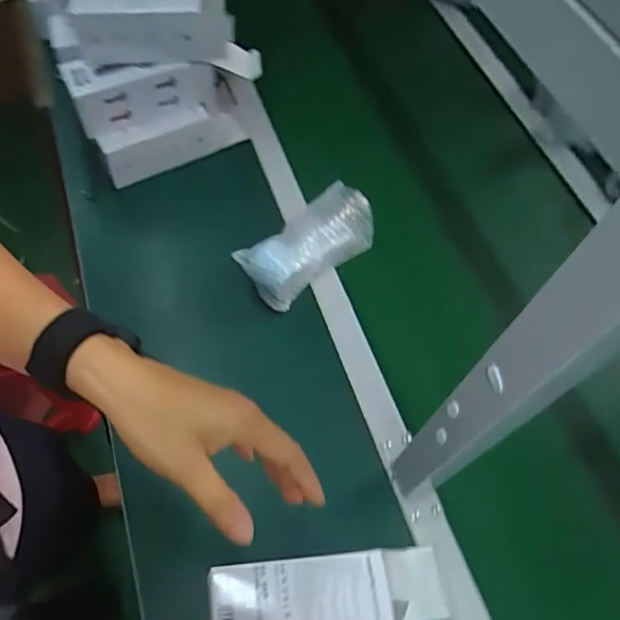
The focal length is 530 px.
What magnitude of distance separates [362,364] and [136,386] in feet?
1.387

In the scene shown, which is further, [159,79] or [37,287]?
[159,79]

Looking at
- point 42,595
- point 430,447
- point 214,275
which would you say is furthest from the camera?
point 42,595

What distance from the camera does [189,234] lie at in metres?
0.815

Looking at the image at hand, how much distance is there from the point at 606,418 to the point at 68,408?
3.721 ft

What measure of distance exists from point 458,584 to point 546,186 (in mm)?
616

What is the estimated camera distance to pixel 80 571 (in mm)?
1147

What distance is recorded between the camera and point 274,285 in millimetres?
678

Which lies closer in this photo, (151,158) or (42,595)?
(151,158)

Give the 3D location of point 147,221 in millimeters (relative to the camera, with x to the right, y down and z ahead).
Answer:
(-254, -136, 811)

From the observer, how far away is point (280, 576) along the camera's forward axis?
18.82 inches

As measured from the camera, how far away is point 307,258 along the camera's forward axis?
682 mm

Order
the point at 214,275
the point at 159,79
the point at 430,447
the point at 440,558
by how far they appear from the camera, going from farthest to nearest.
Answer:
the point at 214,275 → the point at 159,79 → the point at 440,558 → the point at 430,447

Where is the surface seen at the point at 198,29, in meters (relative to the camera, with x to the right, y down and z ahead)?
(-0.146, -0.355, 0.692)

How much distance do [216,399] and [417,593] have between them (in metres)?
0.355

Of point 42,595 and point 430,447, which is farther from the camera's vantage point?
point 42,595

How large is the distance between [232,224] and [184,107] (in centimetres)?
17.7

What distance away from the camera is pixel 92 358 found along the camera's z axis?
306 mm

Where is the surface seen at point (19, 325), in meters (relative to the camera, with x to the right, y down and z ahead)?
(-0.184, 0.010, 0.318)

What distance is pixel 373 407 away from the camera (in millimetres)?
657

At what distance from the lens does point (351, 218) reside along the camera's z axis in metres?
0.733

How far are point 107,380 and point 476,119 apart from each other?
75.9 centimetres

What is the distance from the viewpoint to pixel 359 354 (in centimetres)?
70.2
